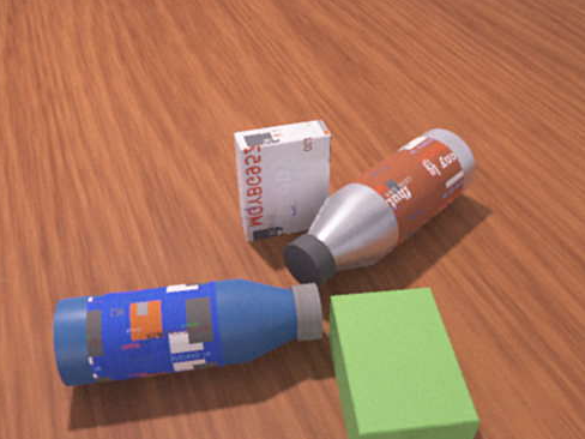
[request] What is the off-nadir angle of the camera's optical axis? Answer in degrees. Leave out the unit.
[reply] 49
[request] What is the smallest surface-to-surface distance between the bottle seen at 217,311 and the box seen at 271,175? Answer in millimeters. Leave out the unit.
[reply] 62
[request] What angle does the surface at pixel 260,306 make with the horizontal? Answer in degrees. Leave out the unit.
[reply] 29
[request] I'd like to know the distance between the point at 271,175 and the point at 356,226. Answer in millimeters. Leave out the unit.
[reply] 62
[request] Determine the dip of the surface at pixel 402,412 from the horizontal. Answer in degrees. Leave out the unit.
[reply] 0
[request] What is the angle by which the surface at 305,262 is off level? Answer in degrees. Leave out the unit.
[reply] 89
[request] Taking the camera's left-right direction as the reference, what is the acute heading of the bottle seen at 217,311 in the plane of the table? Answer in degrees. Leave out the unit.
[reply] 9
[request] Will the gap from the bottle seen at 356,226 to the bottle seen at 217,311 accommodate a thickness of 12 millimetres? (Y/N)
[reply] N
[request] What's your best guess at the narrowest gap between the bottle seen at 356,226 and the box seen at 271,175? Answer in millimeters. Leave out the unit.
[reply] 6
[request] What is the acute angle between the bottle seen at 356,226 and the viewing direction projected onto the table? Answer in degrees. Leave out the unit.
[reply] 45
